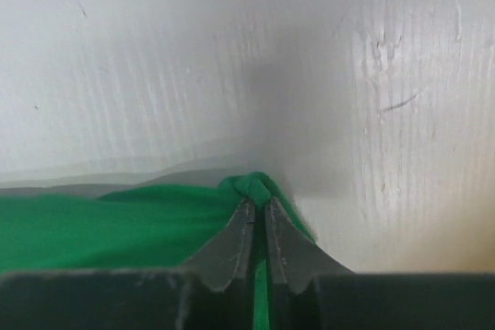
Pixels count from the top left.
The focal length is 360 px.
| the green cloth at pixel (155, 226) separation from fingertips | 5 cm |
